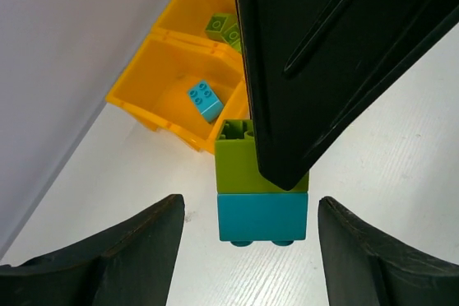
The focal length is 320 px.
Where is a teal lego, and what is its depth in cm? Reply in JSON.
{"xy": [203, 99], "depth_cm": 43.6}
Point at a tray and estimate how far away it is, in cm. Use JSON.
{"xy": [164, 62], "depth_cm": 48.7}
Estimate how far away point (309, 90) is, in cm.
8.7
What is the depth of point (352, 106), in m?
0.088
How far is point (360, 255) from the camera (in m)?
0.084
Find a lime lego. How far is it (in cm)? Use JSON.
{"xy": [238, 157], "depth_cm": 10.8}
